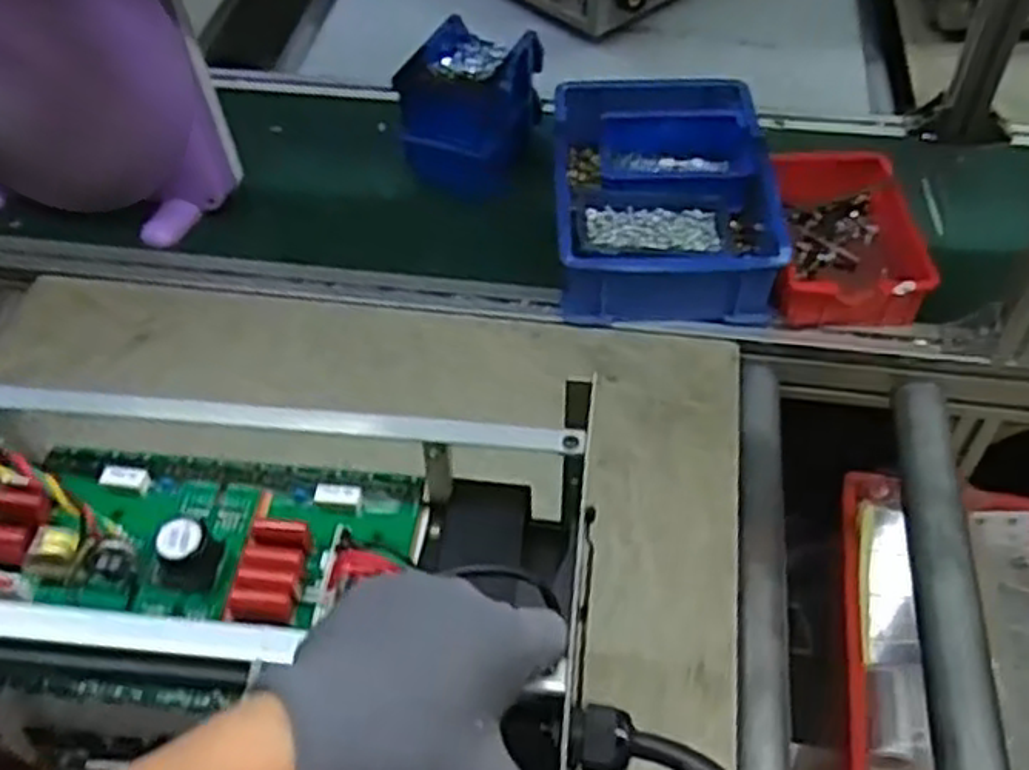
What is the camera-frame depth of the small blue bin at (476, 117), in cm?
102.9
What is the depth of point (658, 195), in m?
0.93
